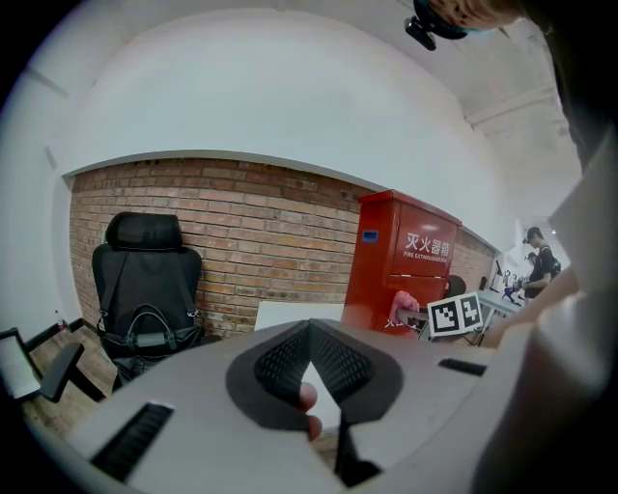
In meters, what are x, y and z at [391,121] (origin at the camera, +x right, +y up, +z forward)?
(0.471, 0.717, 0.602)

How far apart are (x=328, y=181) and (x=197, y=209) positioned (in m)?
0.696

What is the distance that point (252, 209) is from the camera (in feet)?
2.231

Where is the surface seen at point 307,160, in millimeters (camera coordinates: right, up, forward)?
(-2, 367, 560)

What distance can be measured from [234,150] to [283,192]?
296mm

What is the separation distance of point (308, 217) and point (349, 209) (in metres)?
0.237

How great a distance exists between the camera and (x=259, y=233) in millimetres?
700

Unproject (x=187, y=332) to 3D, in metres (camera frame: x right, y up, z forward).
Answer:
(-0.522, -0.369, 0.474)

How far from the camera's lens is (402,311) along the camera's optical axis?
1.037ft

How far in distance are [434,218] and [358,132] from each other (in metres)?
0.534

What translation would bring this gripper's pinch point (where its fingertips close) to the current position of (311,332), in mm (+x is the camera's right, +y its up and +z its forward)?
(-5, -11, -9)

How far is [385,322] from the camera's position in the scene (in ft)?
1.230

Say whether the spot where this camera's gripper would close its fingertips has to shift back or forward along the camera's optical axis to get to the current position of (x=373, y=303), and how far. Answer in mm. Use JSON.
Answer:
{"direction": "forward", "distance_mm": 266}

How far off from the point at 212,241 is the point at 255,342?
2.423 ft

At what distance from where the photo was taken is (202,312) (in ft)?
2.222

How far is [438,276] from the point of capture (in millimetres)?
399

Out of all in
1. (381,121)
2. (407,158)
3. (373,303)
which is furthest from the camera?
(407,158)

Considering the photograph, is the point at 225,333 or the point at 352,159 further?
the point at 225,333

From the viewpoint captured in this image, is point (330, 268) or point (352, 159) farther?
point (330, 268)

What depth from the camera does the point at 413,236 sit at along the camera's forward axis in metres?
0.358

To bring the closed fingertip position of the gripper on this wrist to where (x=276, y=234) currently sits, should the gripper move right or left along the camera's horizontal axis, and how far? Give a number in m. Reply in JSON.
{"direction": "left", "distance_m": 0.165}

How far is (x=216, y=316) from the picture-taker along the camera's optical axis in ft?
2.291

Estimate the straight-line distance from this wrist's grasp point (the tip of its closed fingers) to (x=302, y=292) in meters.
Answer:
0.703

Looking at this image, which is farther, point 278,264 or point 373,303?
point 278,264

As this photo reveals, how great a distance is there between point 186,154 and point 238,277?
65.4 centimetres

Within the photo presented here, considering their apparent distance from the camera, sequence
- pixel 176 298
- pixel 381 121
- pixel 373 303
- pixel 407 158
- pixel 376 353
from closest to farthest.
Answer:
1. pixel 376 353
2. pixel 373 303
3. pixel 176 298
4. pixel 381 121
5. pixel 407 158

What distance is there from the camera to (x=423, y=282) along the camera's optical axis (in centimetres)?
38.6
